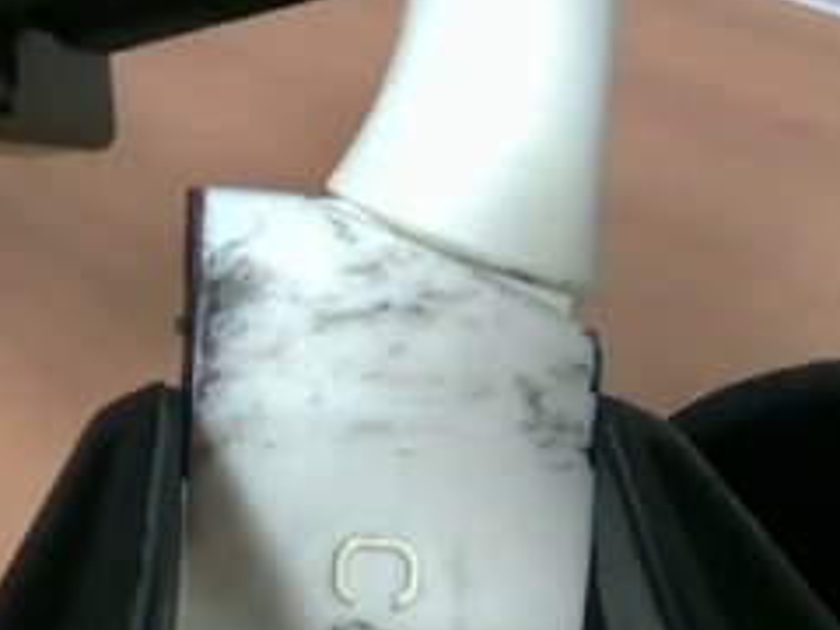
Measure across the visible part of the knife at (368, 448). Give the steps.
Physical size ≈ 4.3 cm
Edge pixels: (190, 437), (588, 463)
Apparent size = sqrt((588 - 190)^2 + (463 - 437)^2) = 399 px
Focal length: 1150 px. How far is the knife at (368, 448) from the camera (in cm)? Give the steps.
Depth = focal length * physical size / apparent size = 1150 * 4.3 / 399 = 12.4 cm
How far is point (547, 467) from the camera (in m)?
0.121
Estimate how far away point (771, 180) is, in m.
0.608
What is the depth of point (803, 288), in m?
0.555
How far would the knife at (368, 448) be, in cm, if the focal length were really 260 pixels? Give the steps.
Depth = focal length * physical size / apparent size = 260 * 4.3 / 399 = 2.8 cm
